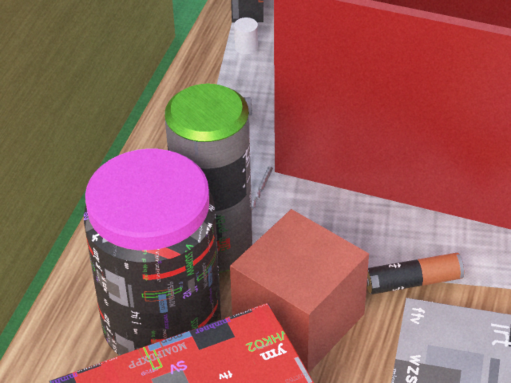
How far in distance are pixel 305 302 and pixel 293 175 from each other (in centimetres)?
18.0

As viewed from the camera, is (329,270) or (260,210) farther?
(260,210)

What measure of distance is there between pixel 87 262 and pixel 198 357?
18.1 centimetres

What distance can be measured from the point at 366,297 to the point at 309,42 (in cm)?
17.6

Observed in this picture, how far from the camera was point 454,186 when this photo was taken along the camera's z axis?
0.87 m

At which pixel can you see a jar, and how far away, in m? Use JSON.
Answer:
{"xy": [152, 247], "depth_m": 0.714}

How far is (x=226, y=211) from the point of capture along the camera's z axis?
0.81m

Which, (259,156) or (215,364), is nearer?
(215,364)

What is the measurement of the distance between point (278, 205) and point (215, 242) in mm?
149

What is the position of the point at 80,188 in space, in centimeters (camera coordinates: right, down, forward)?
(-25.9, -0.4, 182.1)

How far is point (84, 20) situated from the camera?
169.8 cm

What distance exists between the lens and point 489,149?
0.83 metres

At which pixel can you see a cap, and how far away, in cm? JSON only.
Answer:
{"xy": [246, 36], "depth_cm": 100.2}

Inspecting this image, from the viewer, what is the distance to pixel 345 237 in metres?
0.88

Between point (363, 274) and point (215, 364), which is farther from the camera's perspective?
point (363, 274)

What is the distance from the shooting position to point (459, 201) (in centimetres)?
87.6

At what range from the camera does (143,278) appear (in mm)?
729

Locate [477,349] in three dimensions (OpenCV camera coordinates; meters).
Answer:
(0.142, 0.101, 0.793)

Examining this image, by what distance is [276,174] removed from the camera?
0.92 meters
